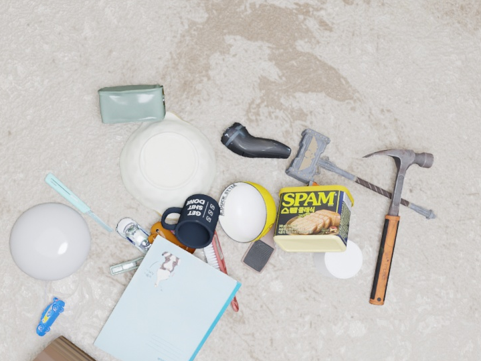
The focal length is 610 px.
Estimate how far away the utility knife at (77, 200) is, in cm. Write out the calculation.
Edge pixels: (46, 175), (110, 231)
Actual size across the view ≈ 16.4 cm
Size in pixels = √((110 − 46)² + (231 − 175)²) = 85 px
Distance from the camera = focal length × actual size / size in pixels = 610 × 16.4 / 85 = 117.7 cm
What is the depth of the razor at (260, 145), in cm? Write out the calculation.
Edge pixels: (225, 130), (286, 158)
Actual size across the view ≈ 13.4 cm
Size in pixels = √((286 − 225)² + (158 − 130)²) = 67 px
Distance from the camera = focal length × actual size / size in pixels = 610 × 13.4 / 67 = 122.0 cm
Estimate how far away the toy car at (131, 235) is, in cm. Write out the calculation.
Edge pixels: (118, 221), (150, 246)
Actual size across the view ≈ 7.7 cm
Size in pixels = √((150 − 118)² + (246 − 221)²) = 41 px
Distance from the camera = focal length × actual size / size in pixels = 610 × 7.7 / 41 = 114.6 cm
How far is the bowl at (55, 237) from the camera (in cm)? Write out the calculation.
Edge pixels: (9, 241), (91, 241)
Actual size across the view ≈ 15.4 cm
Size in pixels = 91 − 9 = 82 px
Distance from the camera = focal length × actual size / size in pixels = 610 × 15.4 / 82 = 114.6 cm
